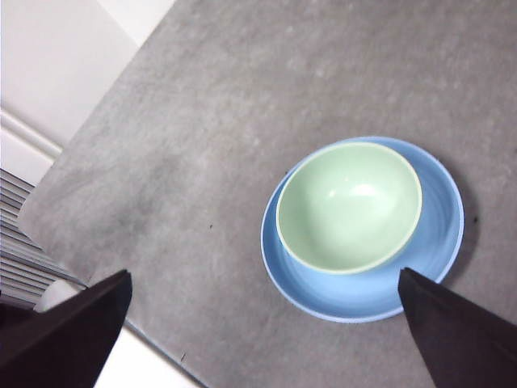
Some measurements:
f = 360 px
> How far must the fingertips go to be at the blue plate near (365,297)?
Close to 24.5cm.
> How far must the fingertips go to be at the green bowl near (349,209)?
Close to 28.9cm.
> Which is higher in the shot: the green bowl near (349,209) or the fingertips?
In the shot, the green bowl near (349,209) appears higher than the fingertips.
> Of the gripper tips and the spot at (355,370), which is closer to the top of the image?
The gripper tips are nearer the top of the image than the spot at (355,370).
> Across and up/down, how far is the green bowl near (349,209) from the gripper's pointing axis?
You'd move 9.2cm right and 8.9cm down.
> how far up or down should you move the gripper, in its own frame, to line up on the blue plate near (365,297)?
Move the gripper 14.1cm down.
